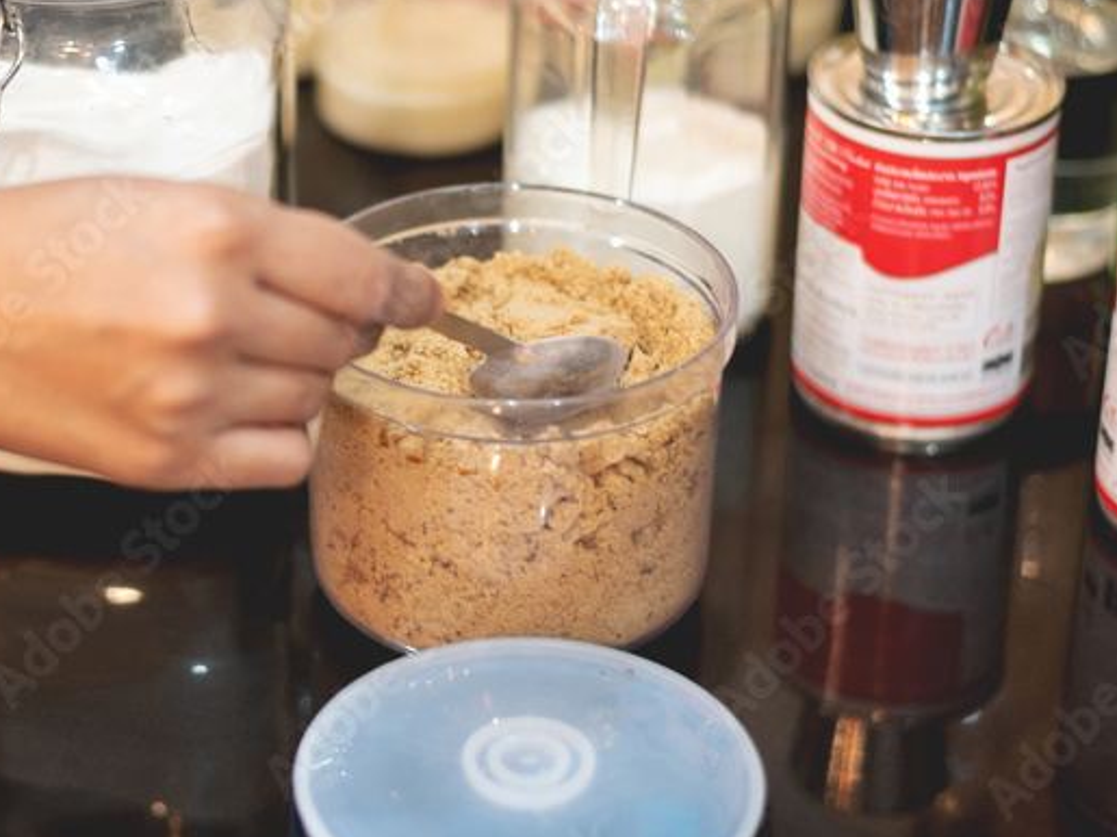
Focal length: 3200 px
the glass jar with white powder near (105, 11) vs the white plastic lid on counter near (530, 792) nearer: the white plastic lid on counter
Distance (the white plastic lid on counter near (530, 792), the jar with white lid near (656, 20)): 30.0 cm
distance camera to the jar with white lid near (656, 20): 101.4 cm
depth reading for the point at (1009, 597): 93.2 cm
